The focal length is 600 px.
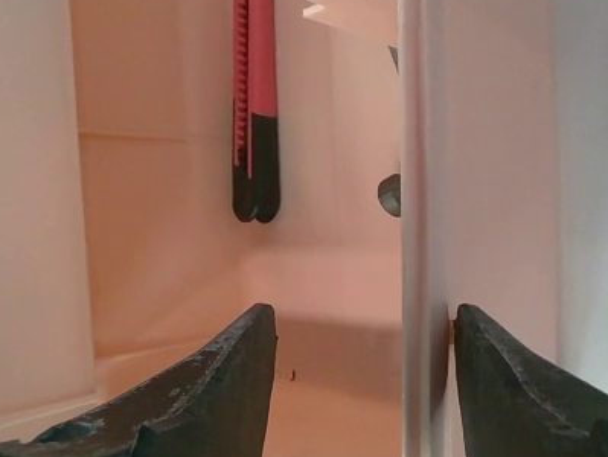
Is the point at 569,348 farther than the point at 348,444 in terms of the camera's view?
No

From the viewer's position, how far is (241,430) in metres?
0.108

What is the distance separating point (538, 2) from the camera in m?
0.200

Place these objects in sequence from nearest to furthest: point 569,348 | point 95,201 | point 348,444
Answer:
point 569,348 → point 348,444 → point 95,201

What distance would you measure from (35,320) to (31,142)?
0.208ft

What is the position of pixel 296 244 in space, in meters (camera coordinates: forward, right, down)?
(0.317, -0.003, 0.009)

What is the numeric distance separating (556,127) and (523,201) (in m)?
0.043

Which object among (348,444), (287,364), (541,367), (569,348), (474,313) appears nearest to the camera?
(541,367)

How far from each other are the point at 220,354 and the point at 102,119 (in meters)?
0.213

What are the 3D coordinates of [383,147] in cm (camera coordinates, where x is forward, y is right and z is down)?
(27.1, 3.7, -3.7)

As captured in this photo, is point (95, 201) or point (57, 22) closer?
point (57, 22)

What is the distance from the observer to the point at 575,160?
206 millimetres

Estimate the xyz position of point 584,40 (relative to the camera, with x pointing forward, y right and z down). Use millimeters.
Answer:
(202, 99, -67)

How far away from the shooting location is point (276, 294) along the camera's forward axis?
331 mm

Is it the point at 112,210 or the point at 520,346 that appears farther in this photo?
the point at 112,210

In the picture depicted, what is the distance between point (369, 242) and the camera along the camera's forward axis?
28.0 cm

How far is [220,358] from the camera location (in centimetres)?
10.6

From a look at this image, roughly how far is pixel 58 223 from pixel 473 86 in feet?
0.515

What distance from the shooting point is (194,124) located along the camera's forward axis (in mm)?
327

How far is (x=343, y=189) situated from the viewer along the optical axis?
0.291 meters

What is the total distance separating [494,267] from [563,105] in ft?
0.261

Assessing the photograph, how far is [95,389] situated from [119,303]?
6.8 centimetres

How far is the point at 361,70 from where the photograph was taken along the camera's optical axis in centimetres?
27.7
